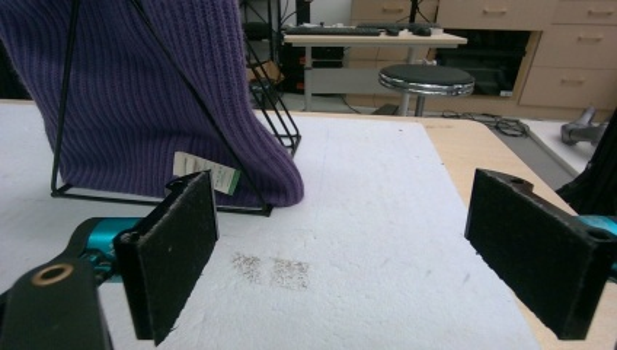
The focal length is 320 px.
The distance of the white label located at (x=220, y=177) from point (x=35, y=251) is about 0.13 m.
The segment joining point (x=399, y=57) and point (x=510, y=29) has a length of 0.73 m.
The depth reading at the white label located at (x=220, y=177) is 0.25 m.
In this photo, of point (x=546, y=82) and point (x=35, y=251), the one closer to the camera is point (x=35, y=251).
